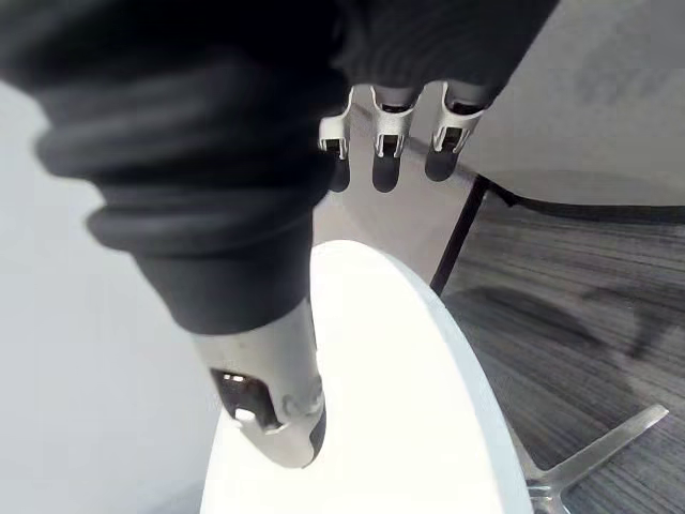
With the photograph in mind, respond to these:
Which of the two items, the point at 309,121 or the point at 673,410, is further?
the point at 673,410

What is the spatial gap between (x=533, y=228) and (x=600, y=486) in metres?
0.516

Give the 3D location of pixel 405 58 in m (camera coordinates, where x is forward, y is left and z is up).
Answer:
(0.058, -0.013, 0.037)

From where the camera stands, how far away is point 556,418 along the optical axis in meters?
0.608

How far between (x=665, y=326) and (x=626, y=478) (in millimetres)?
251

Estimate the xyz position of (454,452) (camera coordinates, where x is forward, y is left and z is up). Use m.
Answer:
(0.170, -0.064, -0.098)

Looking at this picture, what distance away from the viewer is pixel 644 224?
1.917 ft

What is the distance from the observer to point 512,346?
2.370 feet

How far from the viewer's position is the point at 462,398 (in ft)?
0.594

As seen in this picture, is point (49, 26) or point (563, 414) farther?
point (563, 414)

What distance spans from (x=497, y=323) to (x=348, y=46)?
83.3 cm

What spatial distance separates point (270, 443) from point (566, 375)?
73.8 centimetres

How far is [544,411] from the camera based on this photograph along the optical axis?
62.8cm

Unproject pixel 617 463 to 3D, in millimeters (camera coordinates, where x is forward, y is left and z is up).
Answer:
(515, -461, -320)

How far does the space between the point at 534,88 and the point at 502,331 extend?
23.23 inches

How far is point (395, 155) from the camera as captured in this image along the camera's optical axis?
0.173m

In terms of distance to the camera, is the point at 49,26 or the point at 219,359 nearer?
the point at 49,26

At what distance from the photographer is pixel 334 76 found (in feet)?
0.166

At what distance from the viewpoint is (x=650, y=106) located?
272 millimetres

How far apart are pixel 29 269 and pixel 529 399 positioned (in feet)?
3.267

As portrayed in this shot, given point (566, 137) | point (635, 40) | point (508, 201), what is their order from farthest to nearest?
point (508, 201), point (566, 137), point (635, 40)

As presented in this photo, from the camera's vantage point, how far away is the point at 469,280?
86.9cm

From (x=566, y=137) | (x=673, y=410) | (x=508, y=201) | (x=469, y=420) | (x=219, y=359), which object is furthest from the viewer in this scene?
(x=508, y=201)
